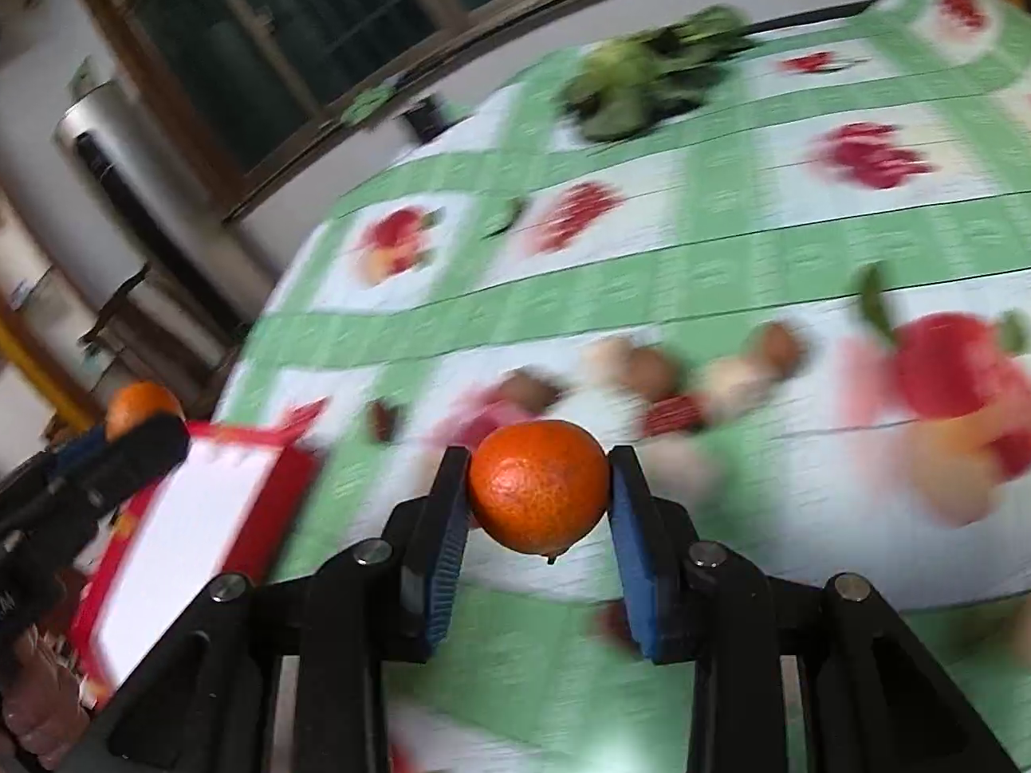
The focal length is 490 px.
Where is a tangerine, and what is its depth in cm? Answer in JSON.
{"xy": [539, 476], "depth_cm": 10.3}
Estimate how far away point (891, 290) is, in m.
0.172
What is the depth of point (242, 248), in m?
1.873
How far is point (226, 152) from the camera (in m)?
1.726
